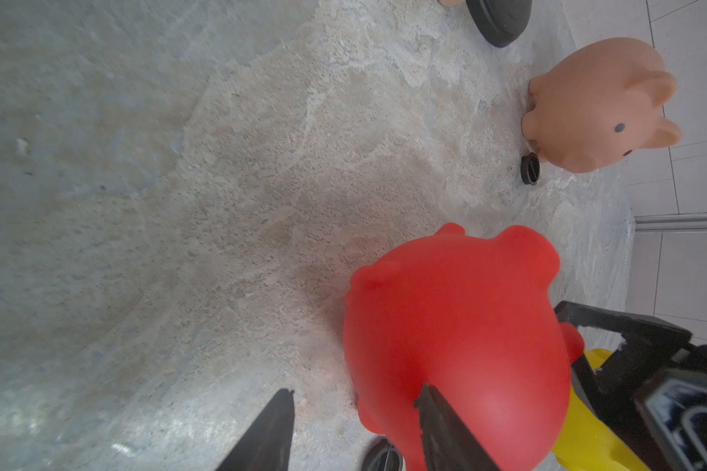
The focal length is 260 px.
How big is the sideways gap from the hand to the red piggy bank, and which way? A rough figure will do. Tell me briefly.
0.04 m right.

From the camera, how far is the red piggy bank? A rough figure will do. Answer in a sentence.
That's 0.10 m.

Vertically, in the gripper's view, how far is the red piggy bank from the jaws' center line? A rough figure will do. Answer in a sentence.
Shift 0.02 m up to line up.

